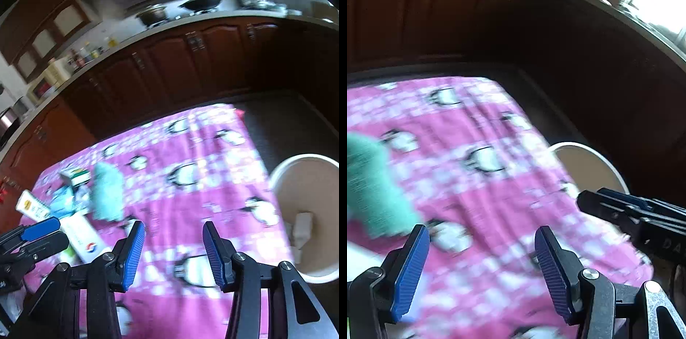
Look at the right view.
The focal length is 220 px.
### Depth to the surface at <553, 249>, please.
By my estimate, the surface at <553, 249> is 3.9 inches from the camera.

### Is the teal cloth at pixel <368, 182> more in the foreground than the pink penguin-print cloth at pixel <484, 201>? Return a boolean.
True

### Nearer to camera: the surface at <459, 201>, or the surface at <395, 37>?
Of the surface at <395, 37> and the surface at <459, 201>, the one nearer the lens is the surface at <459, 201>.

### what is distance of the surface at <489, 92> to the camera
Along the camera's viewing axis, the surface at <489, 92> is 15.2 inches out.

